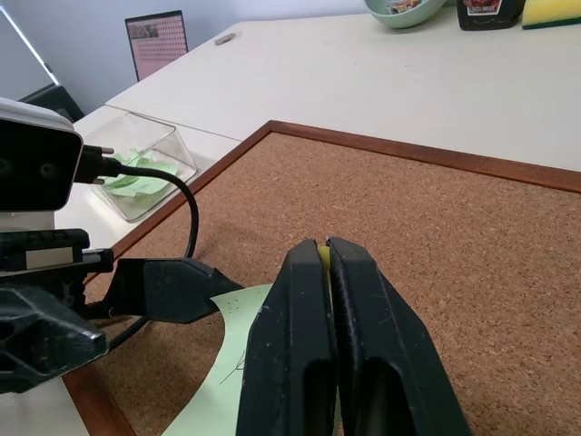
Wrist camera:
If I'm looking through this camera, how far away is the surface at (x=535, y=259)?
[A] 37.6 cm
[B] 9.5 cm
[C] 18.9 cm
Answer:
[C] 18.9 cm
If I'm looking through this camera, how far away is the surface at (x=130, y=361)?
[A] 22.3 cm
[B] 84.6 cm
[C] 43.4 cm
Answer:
[A] 22.3 cm
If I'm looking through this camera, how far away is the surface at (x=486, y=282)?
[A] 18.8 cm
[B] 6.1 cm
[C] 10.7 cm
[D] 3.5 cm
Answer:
[A] 18.8 cm
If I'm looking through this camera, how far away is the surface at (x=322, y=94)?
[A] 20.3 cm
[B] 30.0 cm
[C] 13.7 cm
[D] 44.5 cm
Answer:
[D] 44.5 cm
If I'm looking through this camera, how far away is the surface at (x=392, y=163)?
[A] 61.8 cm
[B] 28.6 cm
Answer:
[B] 28.6 cm
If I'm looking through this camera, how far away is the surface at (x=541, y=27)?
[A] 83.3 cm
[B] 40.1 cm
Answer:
[B] 40.1 cm
